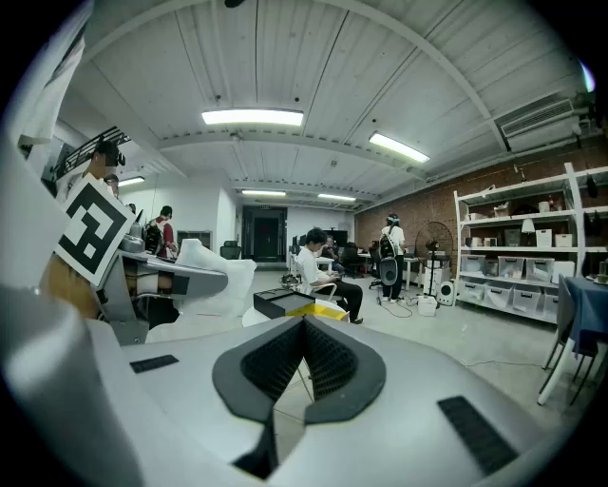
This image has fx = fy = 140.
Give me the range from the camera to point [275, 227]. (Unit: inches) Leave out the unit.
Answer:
203.6
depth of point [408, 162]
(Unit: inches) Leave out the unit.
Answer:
109.1
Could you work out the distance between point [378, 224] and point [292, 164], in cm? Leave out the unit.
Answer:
362.2
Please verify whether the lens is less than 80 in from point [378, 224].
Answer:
no
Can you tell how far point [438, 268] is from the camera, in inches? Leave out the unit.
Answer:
90.0
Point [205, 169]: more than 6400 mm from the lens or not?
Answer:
no
